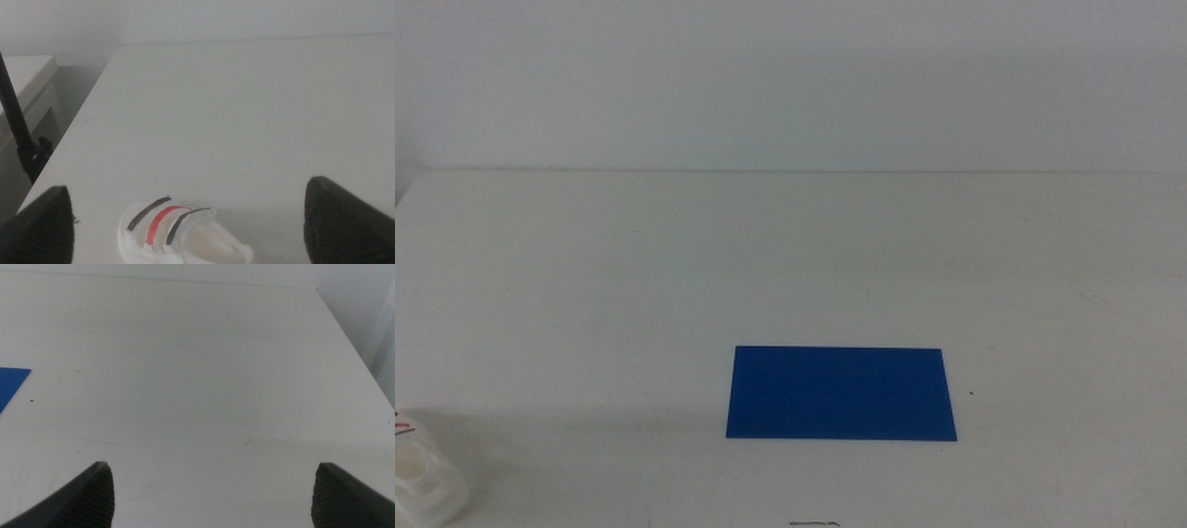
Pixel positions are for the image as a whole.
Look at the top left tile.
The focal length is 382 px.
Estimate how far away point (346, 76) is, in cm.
50.0
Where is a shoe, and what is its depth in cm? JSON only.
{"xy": [179, 236], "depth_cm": 24.7}
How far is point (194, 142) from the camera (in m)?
0.41
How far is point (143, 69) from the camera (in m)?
0.58
